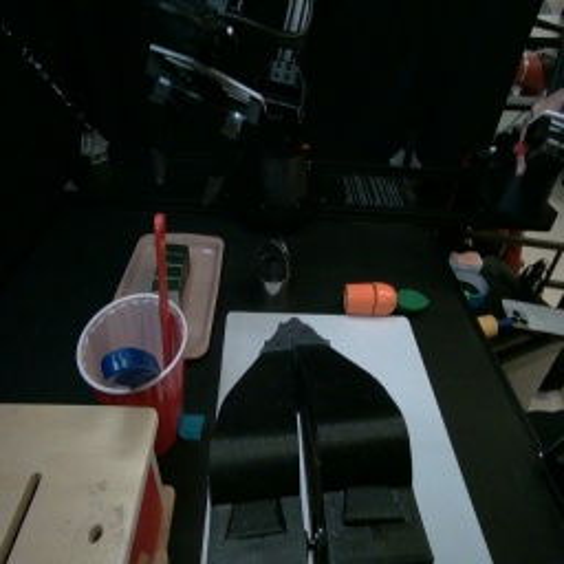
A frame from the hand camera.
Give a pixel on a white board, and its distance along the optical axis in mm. x=432, y=443, 395 millimeters
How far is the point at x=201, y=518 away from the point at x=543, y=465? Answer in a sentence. The vector from the point at x=201, y=518 to the point at x=543, y=465 has a length of 380 millimeters.
